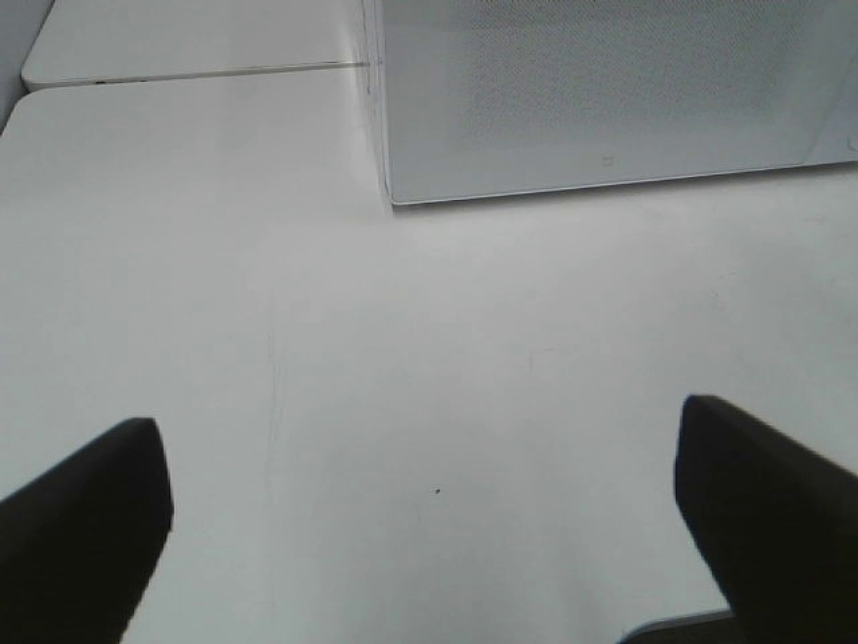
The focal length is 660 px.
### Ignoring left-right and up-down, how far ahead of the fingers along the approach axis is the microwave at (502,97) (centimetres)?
about 38.2 cm

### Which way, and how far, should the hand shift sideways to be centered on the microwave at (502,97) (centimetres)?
right: 5.8 cm

